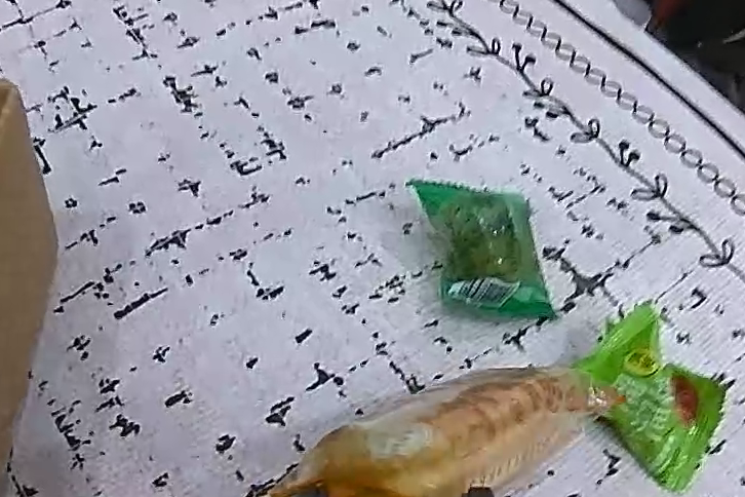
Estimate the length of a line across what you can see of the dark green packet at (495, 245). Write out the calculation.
Physical size ≈ 3.0 cm
Opposite edges: (445, 258), (532, 236)
Size in pixels = √((532 − 445)² + (258 − 236)²) = 90 px
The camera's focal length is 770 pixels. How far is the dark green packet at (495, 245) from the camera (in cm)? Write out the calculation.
Distance from the camera = focal length × physical size / size in pixels = 770 × 3.0 / 90 = 25.7 cm
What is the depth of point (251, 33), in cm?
32.9
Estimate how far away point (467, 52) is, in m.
0.343
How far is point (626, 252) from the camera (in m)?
0.294
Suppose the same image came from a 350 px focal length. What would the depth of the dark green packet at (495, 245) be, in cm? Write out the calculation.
Distance from the camera = focal length × physical size / size in pixels = 350 × 3.0 / 90 = 11.7 cm
